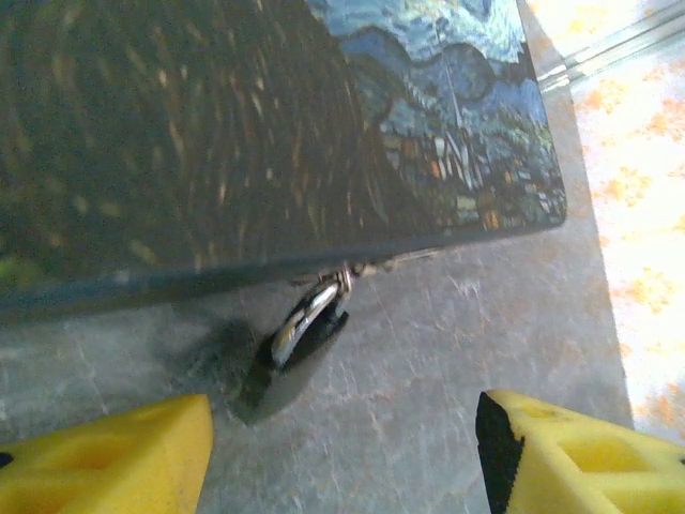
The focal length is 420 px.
Guess how far the surface at (375, 323) is from the lens.
Answer:
I'd estimate 0.172 metres.
distance from the padlock at (306, 326) to the surface at (531, 284)?
Answer:
Roughly 0.260 metres.
Could you check if the padlock at (306, 326) is closer to the camera than 0.044 metres? True or false?
Answer:
False
Depth to the surface at (492, 335), please.
Answer:
The camera is 0.247 metres from the surface at (492, 335).
Roughly how much farther back than the surface at (435, 221) is the surface at (158, 386)?
Answer:
Around 0.034 metres, I think.
is the surface at (531, 284) behind the surface at (453, 413) depth-wise
True or false?
Answer:
True
What is the distance between the camera and the surface at (445, 367)?
Answer:
Approximately 0.203 metres.
What's the straight distance from the surface at (445, 367) over to the surface at (492, 335)?
Answer:
Best guess: 0.059 metres.
